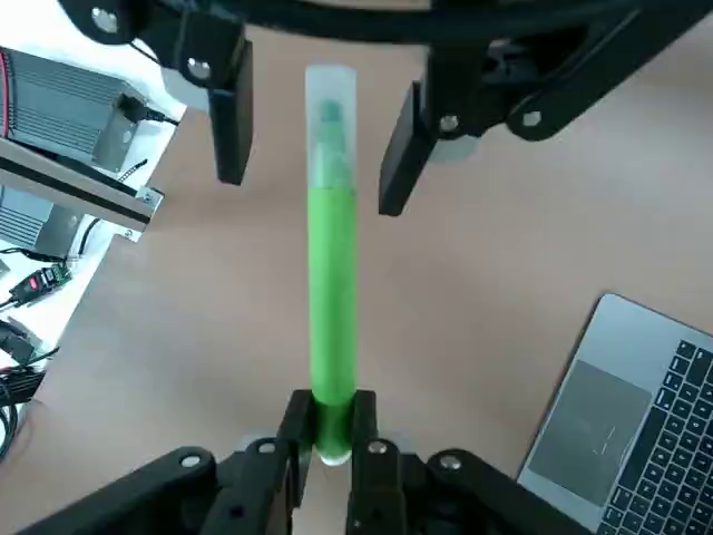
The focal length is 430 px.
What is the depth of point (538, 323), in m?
0.501
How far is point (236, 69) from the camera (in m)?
0.108
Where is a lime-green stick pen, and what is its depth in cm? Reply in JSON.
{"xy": [330, 86], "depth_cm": 12.2}
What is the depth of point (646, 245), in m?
0.492
